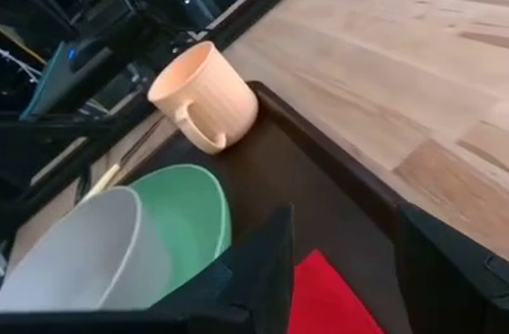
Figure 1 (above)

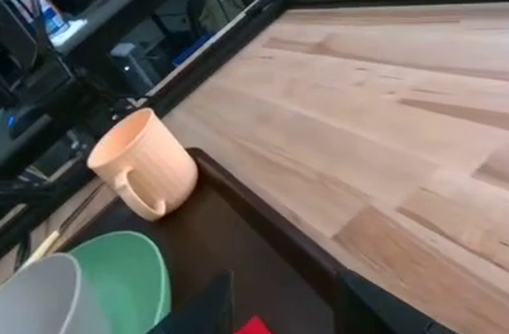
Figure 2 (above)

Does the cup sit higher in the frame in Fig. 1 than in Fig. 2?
yes
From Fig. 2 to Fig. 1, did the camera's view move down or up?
down
